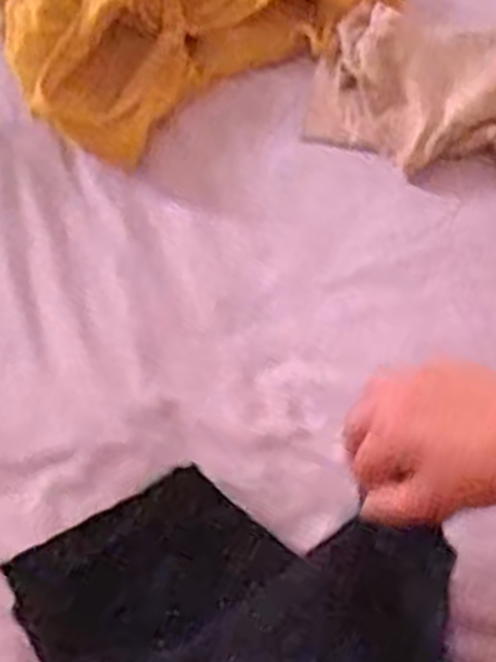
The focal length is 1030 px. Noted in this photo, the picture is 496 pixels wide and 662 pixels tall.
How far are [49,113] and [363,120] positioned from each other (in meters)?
0.214

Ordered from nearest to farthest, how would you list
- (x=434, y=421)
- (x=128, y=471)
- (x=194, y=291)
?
(x=434, y=421) < (x=128, y=471) < (x=194, y=291)

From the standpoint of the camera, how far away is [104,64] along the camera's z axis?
74.0 cm

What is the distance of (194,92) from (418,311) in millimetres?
242

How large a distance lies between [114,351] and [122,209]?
0.111m

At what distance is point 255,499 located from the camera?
62.5cm

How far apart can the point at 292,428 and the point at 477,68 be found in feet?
0.945

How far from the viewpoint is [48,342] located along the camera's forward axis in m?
0.685

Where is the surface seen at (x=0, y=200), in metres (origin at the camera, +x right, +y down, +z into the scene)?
(-0.170, -0.089, 0.743)

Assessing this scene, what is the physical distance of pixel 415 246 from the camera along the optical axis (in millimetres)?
693

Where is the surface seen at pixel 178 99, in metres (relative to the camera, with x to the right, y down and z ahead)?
(-0.049, -0.167, 0.772)

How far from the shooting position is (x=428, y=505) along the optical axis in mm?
483

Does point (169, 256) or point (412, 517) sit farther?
point (169, 256)

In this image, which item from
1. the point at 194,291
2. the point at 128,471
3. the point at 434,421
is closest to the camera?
the point at 434,421

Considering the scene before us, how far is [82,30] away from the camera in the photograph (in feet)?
2.417

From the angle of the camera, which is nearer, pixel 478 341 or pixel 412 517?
pixel 412 517

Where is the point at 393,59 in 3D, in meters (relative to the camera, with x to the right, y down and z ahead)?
(0.102, -0.189, 0.732)

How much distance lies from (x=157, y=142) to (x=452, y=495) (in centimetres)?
39.1

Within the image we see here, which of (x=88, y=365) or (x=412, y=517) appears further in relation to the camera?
(x=88, y=365)

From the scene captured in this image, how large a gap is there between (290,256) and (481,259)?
0.424 ft

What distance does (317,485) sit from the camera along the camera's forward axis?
0.626 meters

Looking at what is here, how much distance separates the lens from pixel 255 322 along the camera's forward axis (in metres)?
0.688

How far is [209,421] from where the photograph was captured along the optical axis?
65.2 cm
